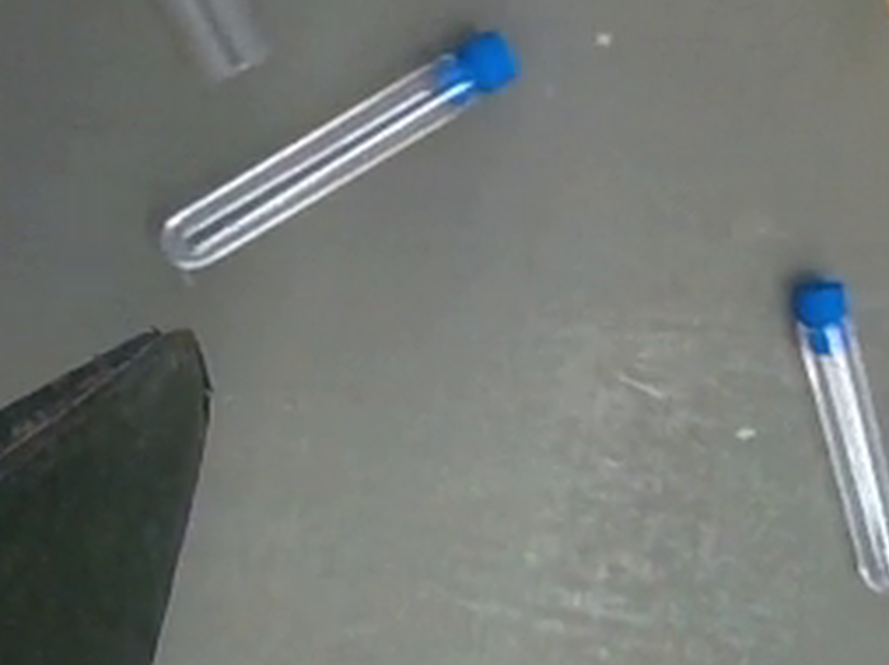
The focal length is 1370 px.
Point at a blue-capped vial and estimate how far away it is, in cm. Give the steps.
Pixel: (474, 71)
Endpoints: (169, 254), (511, 49)
Apparent span = √((511 - 169)² + (254 - 49)²) = 399 px
Real span ≈ 8.9 cm
Depth = focal length × real span / apparent span = 1370 × 8.9 / 399 = 30.6 cm
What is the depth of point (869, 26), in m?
0.356
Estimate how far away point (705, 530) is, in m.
0.347
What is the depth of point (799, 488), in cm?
35.6
